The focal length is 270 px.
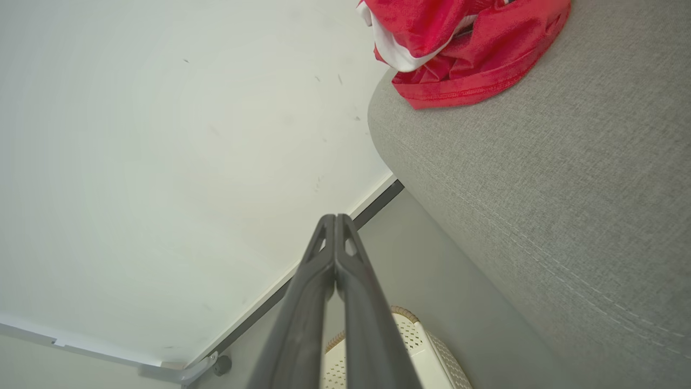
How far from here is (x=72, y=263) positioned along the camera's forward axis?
2.189 ft

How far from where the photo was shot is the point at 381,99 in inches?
16.36

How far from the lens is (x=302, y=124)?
0.596m

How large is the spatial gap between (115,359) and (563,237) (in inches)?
47.90

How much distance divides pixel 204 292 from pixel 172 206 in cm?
31.7

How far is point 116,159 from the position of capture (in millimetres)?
552

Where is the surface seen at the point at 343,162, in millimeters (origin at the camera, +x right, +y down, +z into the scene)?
(-8, -138, 669)

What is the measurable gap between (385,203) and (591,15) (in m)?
0.598

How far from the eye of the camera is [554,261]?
165 millimetres

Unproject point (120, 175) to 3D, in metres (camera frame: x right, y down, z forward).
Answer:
(-0.509, -0.092, 0.573)

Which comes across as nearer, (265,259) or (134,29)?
(134,29)

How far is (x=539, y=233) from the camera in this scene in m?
0.174

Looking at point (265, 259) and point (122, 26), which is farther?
point (265, 259)

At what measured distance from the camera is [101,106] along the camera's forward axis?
492 millimetres

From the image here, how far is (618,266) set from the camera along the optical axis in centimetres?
13.4

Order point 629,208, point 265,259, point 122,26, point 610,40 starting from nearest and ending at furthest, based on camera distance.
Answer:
point 629,208 < point 610,40 < point 122,26 < point 265,259

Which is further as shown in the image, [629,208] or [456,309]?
[456,309]

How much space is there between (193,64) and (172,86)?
2.44 inches

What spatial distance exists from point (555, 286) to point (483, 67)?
0.185 metres

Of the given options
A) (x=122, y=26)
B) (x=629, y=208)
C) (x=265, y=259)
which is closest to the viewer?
(x=629, y=208)

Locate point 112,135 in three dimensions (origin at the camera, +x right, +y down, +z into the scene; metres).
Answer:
(-0.487, -0.168, 0.525)

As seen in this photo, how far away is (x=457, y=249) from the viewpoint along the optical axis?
1.850 feet

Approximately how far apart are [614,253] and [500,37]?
0.570 feet
